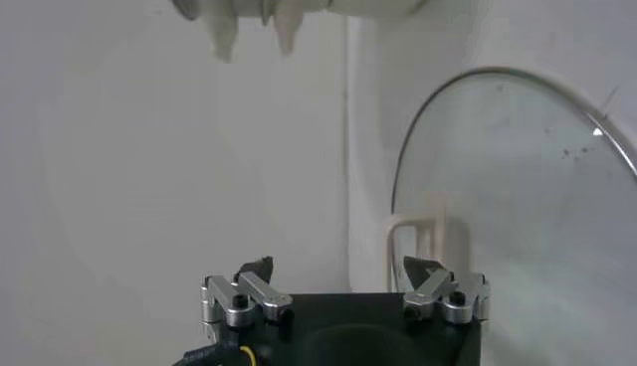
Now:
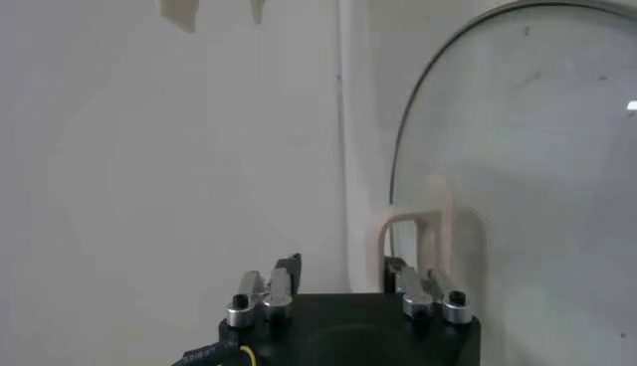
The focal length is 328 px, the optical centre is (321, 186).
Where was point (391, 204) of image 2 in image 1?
[393, 214]
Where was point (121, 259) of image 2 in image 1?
[141, 258]
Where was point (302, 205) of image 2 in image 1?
[308, 211]
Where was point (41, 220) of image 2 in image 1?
[68, 221]
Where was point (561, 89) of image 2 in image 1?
[521, 136]
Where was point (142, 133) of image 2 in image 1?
[164, 143]
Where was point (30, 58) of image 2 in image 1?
[66, 74]
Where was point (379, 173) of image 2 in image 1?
[381, 185]
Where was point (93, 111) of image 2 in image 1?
[120, 123]
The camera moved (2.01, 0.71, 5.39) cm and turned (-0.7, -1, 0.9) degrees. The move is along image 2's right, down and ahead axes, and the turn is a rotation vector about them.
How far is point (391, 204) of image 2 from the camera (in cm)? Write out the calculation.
Match in image 1: (393, 214)
Lens distortion: small
Corrected for the turn = (393, 214) rotated by (0.7, 1, -0.9) degrees = (399, 209)
Shift in x = 399 - 391 = 8 px, too small to triangulate
Depth ≈ 34.5 cm
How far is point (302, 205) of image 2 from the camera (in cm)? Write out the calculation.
Match in image 1: (308, 211)
Lens distortion: small
Corrected for the turn = (308, 211) rotated by (0.7, 1, -0.9) degrees = (314, 207)
Shift in x = 314 - 302 = 12 px
Pixels from centre = 314 - 321 = -7 px
Depth = (focal length · move right - pixels from centre · move ahead) / shift = (328 · 2.01 - (-7) · 5.39) / 12 = (659.28 - (-37.73)) / 12 = 697.01 / 12 = 58.1 cm
